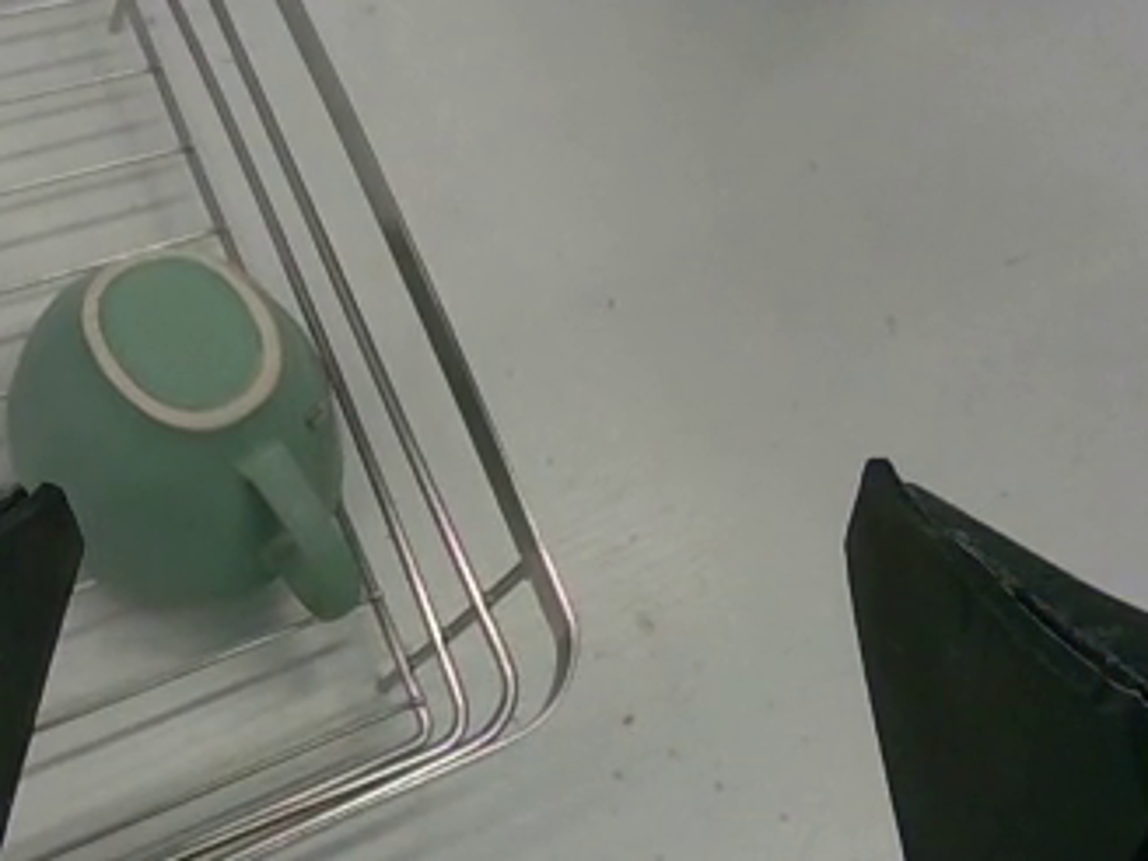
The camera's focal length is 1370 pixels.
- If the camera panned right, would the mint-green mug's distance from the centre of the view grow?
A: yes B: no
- A
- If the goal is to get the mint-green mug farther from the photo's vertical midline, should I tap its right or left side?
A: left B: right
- B
